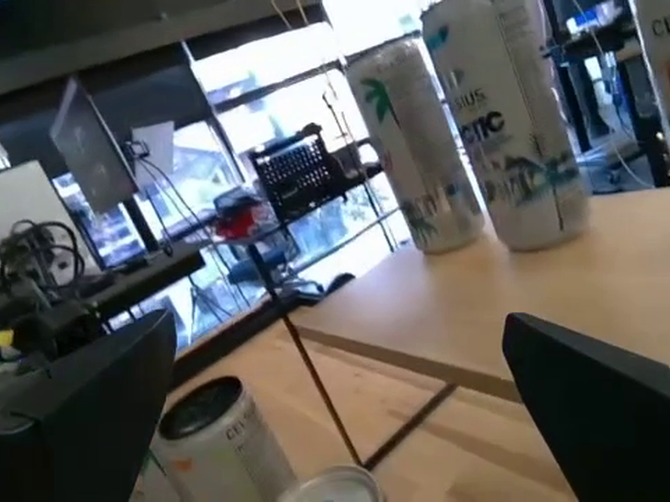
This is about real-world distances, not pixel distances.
Euclidean point [293, 215]–point [617, 209] ... 2.39 m
farthest of point [617, 209] and point [293, 215] ... point [293, 215]
3D dist point [630, 102] to point [217, 159] ... 2.94 m
distance camera to point [9, 71] ... 2.96 m
closest to lens, point [207, 391] or point [217, 159] ... point [207, 391]
